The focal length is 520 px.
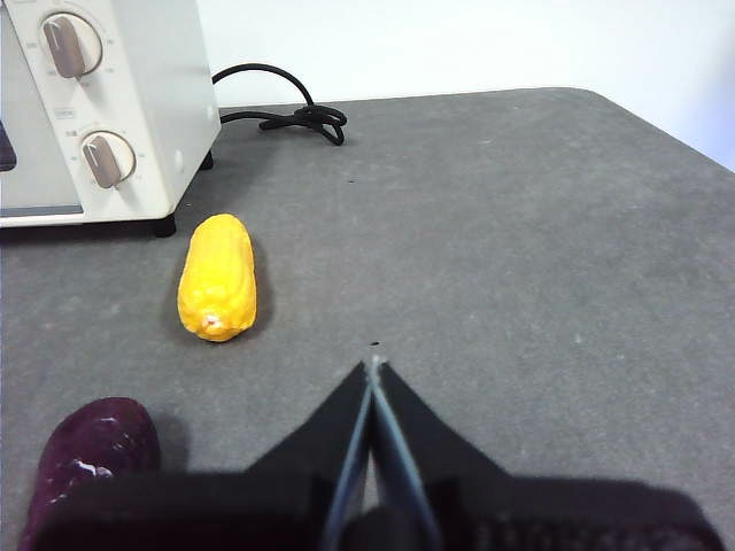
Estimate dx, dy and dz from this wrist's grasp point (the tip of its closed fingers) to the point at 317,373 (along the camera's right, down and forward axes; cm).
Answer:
(-3.4, 3.1, 16.1)

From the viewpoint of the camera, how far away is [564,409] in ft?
0.885

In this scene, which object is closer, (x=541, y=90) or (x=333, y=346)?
(x=333, y=346)

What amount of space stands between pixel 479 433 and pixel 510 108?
1.823ft

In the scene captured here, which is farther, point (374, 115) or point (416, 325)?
point (374, 115)

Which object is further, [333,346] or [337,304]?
[337,304]

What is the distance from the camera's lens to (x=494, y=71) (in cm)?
76.0

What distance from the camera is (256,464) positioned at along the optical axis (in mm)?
82

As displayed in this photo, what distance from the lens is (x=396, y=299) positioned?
0.351 m

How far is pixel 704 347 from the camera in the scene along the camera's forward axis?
12.07 inches

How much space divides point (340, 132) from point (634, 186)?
1.029 feet

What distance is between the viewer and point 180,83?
435mm

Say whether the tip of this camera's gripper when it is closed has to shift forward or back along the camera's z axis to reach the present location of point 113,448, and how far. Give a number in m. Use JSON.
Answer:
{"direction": "forward", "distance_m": 0.074}

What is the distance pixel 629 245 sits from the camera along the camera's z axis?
0.403 meters

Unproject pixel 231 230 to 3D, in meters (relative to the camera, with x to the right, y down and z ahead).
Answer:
(-0.102, -0.031, 0.363)

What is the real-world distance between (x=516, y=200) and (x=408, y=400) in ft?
1.298

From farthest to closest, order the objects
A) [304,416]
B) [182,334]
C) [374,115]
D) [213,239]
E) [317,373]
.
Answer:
[374,115] → [213,239] → [182,334] → [317,373] → [304,416]

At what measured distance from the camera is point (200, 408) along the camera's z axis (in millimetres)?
275

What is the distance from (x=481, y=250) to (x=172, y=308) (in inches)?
9.00

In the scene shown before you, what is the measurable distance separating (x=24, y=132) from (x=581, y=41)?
2.312 ft

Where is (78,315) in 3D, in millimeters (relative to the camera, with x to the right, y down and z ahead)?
(-197, 27, 345)

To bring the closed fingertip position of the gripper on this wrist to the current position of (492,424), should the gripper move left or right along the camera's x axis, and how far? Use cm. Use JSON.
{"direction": "right", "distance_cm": 5.9}

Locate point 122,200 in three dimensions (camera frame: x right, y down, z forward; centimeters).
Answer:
(-18.8, -5.4, 38.4)

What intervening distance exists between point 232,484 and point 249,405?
0.231 meters

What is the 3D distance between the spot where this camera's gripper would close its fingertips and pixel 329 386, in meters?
0.159

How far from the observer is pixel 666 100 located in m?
0.806

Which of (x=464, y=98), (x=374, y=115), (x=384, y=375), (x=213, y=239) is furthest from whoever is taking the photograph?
(x=464, y=98)
